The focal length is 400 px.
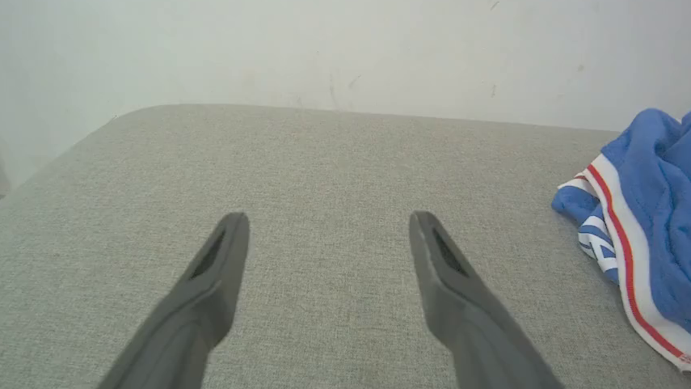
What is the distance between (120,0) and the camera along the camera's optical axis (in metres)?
0.62

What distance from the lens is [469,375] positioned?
70 mm

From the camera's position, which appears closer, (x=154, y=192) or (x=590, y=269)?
(x=590, y=269)

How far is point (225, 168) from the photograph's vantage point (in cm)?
37.3

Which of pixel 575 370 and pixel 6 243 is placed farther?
pixel 6 243

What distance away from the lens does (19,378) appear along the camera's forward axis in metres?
0.22

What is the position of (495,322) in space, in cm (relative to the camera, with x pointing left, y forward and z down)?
(-2.6, 7.1, 2.2)

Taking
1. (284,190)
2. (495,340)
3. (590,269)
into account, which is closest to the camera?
(495,340)

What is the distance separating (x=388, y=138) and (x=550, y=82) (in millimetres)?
368

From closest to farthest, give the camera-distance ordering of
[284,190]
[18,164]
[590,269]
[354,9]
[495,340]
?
1. [495,340]
2. [590,269]
3. [284,190]
4. [354,9]
5. [18,164]

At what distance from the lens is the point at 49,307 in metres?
0.25

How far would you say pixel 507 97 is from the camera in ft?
2.15

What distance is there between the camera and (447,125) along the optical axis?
48.0cm

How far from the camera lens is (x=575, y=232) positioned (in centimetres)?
30.1

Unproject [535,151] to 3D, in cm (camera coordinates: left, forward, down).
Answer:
(-19.7, 41.6, -4.4)

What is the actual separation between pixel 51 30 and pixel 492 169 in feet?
2.48

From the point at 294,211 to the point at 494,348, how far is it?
25.7cm

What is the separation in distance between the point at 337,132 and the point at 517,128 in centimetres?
22.0

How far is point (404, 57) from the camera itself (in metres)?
0.64

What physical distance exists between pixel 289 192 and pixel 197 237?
8.1 cm

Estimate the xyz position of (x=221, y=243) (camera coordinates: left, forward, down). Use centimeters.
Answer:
(2.8, 9.0, 1.1)

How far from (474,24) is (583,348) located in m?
0.51
